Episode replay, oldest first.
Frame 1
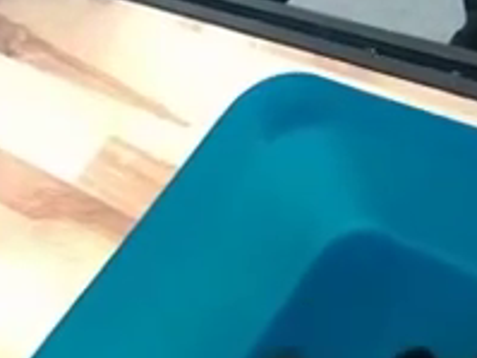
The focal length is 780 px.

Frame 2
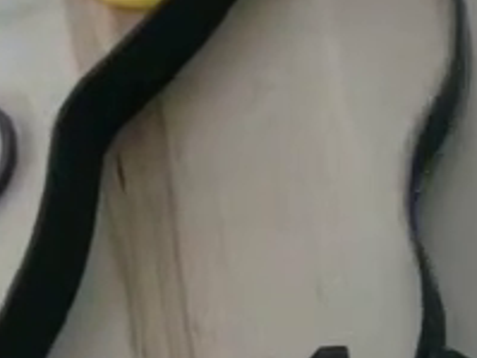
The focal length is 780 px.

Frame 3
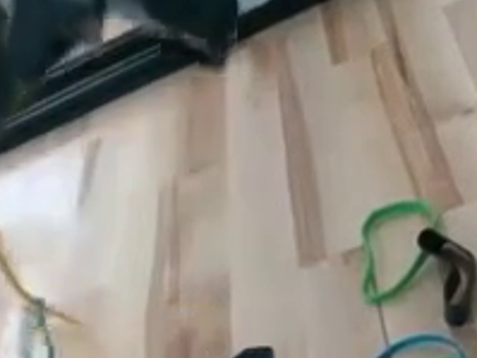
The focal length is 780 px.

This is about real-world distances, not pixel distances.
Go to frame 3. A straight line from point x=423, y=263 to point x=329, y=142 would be 13.7 cm long.
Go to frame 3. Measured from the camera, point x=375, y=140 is 49.3 cm away.
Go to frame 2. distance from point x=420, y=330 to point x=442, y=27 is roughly 5.4 cm
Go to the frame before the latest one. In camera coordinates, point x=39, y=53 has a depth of 16.4 cm.
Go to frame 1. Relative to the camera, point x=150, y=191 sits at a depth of 32.0 cm.
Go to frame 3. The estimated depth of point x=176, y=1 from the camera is 32.9 cm.
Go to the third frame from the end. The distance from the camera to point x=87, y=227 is 32.2 cm.
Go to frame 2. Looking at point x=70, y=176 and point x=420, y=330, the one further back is point x=70, y=176.
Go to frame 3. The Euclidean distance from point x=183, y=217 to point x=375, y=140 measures 14.1 cm.
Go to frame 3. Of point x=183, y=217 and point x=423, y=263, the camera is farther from point x=183, y=217.
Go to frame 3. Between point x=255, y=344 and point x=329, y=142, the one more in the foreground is point x=255, y=344.
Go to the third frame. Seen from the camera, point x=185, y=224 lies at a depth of 52.9 cm.
